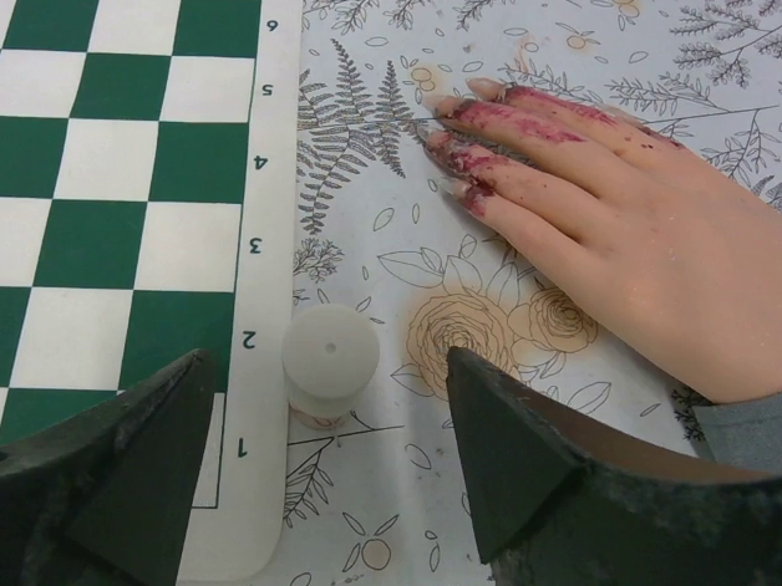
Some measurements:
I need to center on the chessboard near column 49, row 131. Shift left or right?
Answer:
left
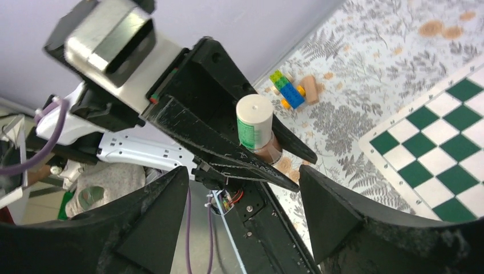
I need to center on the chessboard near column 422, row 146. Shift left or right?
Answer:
right
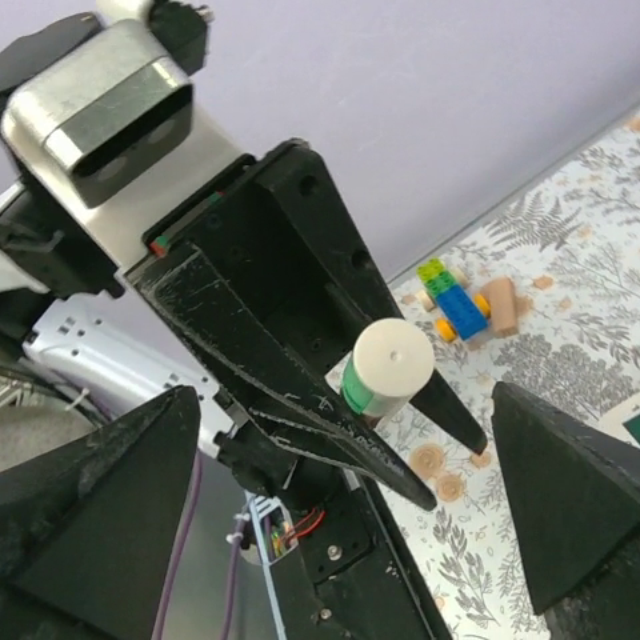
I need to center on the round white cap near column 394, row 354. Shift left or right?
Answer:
right
